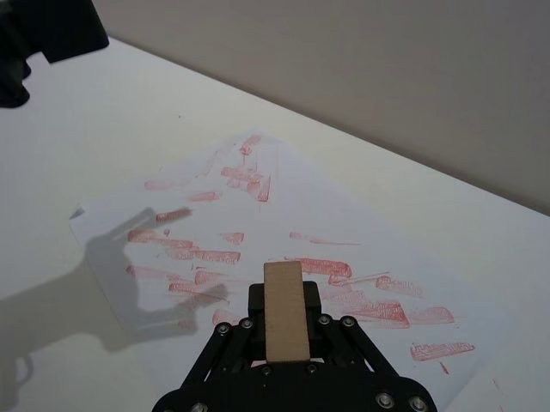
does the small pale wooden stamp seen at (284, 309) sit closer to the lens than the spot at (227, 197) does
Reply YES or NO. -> YES.
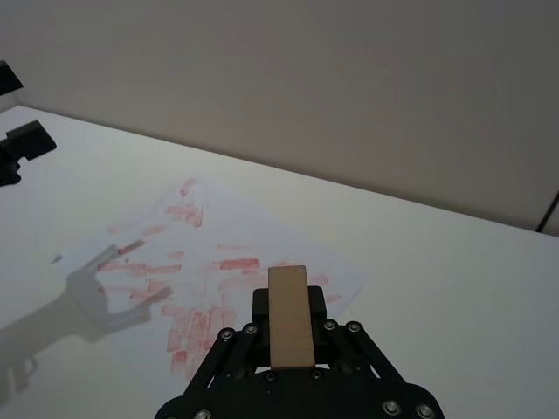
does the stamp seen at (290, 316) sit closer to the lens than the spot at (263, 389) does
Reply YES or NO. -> NO.
